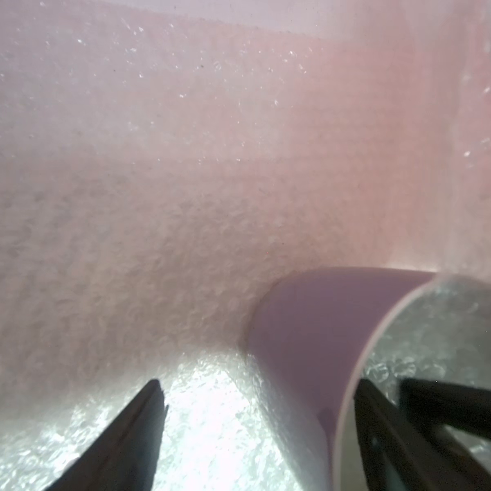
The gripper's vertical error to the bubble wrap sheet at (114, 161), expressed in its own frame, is 6.3 cm up.
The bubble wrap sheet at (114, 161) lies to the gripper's left.
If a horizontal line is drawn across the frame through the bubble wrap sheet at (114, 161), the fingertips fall below it.
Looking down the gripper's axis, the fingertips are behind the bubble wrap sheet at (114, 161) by 6.4 cm.
